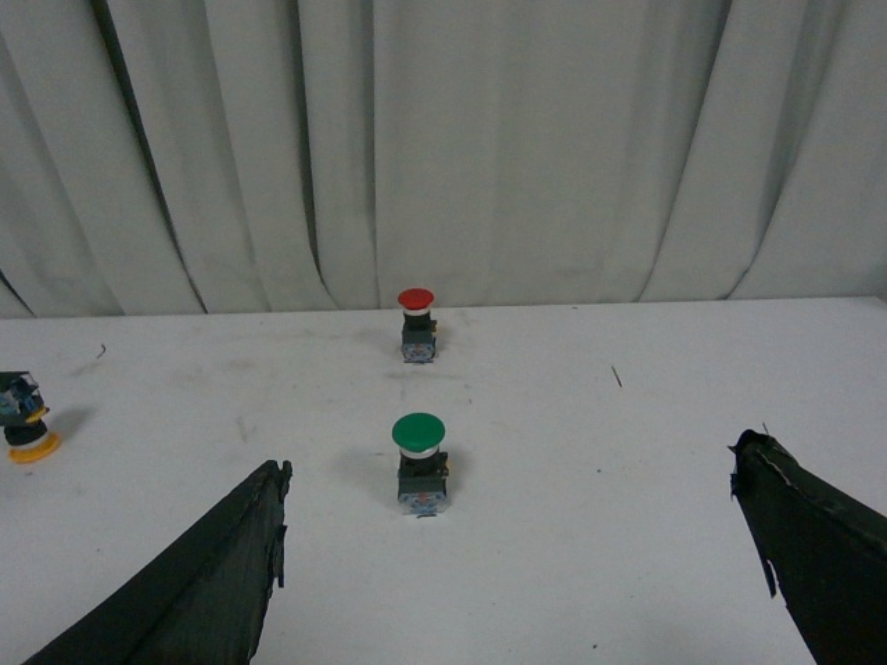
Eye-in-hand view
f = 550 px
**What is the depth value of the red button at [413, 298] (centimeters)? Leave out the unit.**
58.1

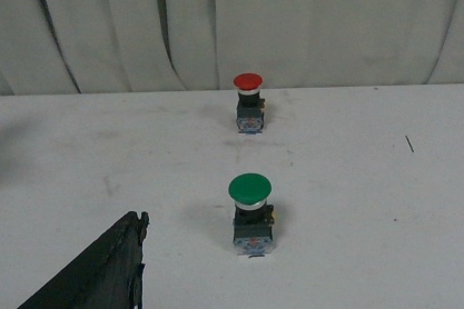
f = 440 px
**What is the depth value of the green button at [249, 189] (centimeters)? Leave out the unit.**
39.0

